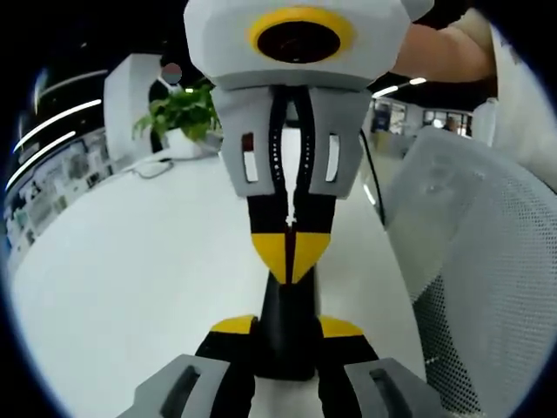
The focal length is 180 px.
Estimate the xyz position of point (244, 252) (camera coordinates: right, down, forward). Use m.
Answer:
(-0.047, 0.030, 0.192)

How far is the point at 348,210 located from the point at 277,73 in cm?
22.8

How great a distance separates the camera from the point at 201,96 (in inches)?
17.87

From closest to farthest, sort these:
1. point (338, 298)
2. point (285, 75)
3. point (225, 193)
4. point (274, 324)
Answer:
point (285, 75) < point (274, 324) < point (338, 298) < point (225, 193)

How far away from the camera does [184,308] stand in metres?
0.130

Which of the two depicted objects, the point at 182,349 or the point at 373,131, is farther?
the point at 373,131

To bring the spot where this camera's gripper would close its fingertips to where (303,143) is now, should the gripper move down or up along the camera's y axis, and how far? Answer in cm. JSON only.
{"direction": "up", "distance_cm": 9.7}

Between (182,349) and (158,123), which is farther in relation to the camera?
(158,123)

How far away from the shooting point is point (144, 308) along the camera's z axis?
0.121m

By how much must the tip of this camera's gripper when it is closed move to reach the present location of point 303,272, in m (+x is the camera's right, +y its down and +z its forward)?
(0.014, -0.016, 0.007)

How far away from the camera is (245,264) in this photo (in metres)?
0.178

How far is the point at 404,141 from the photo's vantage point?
3.561m

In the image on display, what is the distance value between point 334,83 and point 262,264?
16.2 centimetres

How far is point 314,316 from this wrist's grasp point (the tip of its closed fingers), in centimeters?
2.8

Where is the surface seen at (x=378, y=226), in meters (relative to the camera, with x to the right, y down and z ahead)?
(0.122, 0.003, 0.228)

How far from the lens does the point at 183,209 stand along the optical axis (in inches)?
10.81

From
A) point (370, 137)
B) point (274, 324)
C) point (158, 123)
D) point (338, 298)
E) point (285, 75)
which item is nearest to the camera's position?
point (285, 75)

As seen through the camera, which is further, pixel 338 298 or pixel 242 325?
pixel 338 298

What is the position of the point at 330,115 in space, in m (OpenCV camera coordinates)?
(0.022, -0.057, 0.082)

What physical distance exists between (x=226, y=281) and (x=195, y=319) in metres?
0.047

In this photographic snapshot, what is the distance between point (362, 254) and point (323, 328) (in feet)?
0.392

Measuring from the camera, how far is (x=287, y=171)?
41.4 cm

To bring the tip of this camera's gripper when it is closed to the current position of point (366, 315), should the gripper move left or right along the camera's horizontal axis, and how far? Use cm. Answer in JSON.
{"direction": "right", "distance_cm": 6.6}

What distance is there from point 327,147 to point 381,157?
4.203 metres

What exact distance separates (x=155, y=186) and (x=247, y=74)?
46.4cm

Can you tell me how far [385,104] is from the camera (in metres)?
3.572

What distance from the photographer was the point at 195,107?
455 mm
